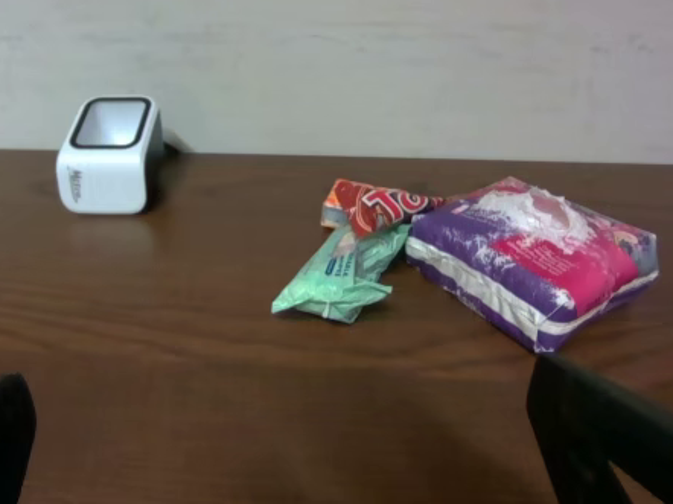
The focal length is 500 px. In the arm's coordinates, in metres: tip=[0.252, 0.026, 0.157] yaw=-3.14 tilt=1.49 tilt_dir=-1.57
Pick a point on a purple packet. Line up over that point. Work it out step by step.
Purple packet: at (533, 258)
Spot straight below the gripper: below the picture
Gap right in the picture ≈ 0.172 m
Gap up in the picture ≈ 0.209 m
Picture right, in the arm's axes = (cos(yaw), sin(yaw)) = (cos(-3.14), sin(-3.14)) = (-1.000, -0.002)
Picture up, in the arm's axes = (-sin(yaw), cos(yaw)) = (0.002, -1.000)
Move = gap right · picture right + gap up · picture up = 0.172 · (-1.000, -0.002) + 0.209 · (0.002, -1.000) = (-0.172, -0.209) m
New position = tip + move = (0.252, 0.026) + (-0.172, -0.209) = (0.080, -0.183) m
Distance to move = √((-0.172)² + (-0.209)²) = 0.271 m
Already lined up (within 0.02 m)? 0.271 ≥ 0.02, so no
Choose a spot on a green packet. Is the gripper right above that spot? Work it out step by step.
Green packet: at (341, 274)
Spot straight below the gripper: below the picture
Gap right in the picture ≈ 0.048 m
Gap up in the picture ≈ 0.221 m
Picture right, in the arm's axes = (cos(yaw), sin(yaw)) = (cos(-3.14), sin(-3.14)) = (-1.000, -0.002)
Picture up, in the arm's axes = (-sin(yaw), cos(yaw)) = (0.002, -1.000)
Move = gap right · picture right + gap up · picture up = 0.048 · (-1.000, -0.002) + 0.221 · (0.002, -1.000) = (-0.048, -0.221) m
New position = tip + move = (0.252, 0.026) + (-0.048, -0.221) = (0.204, -0.195) m
Distance to move = √((-0.048)² + (-0.221)²) = 0.226 m
Lined up (within 0.02 m)? 0.226 ≥ 0.02, so no
